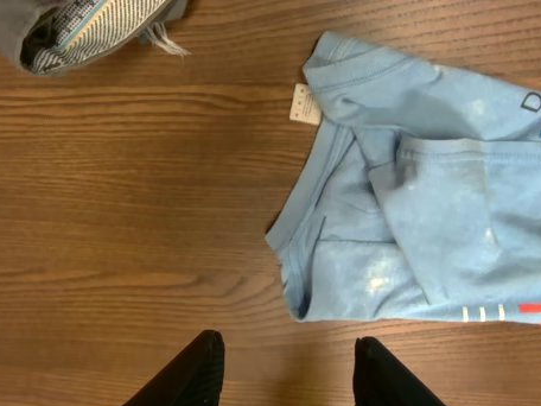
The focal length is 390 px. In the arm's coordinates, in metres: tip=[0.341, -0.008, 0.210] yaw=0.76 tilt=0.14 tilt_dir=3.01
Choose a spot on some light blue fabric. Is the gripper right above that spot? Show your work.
Light blue fabric: at (475, 213)
Where the gripper would land: (314, 162)
Gap right in the image ~ 0.126 m
Gap up in the image ~ -0.036 m
Image right, in the arm's axes = (cos(yaw), sin(yaw)) = (cos(0.76), sin(0.76)) = (0.725, 0.689)
Image up, in the arm's axes = (-sin(yaw), cos(yaw)) = (-0.689, 0.725)
Move = gap right * image right + gap up * image up = 0.126 * (0.725, 0.689) + (-0.036) * (-0.689, 0.725) = (0.116, 0.061) m
New position = tip + move = (0.341, -0.008) + (0.116, 0.061) = (0.457, 0.053) m
Length of the move = sqrt(0.116**2 + 0.061**2) = 0.131 m
Lined up (within 0.02 m)? 0.131 >= 0.02, so no
